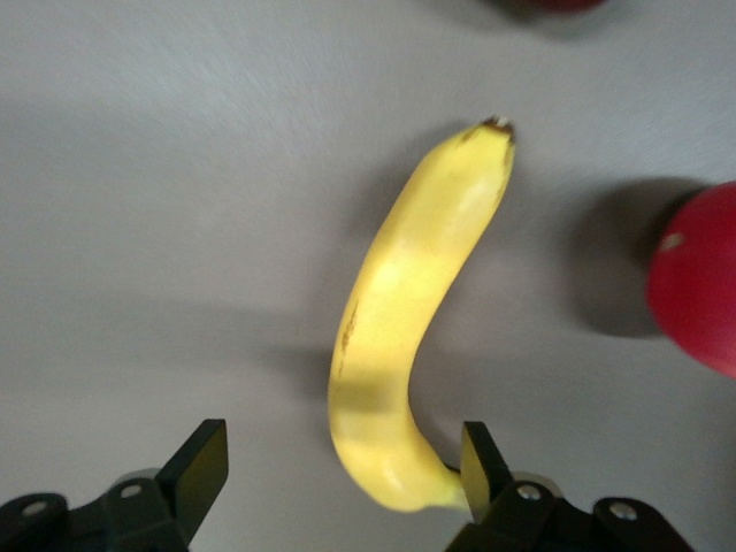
Q1. If a laser pointer held at the apple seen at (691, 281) put its dot on the banana, in which direction across the image was it shining, left or right?
A1. left

Q2. If my eyes are on the banana and I'm where the camera is, should I glance right or left to spot the apple?
A2. right

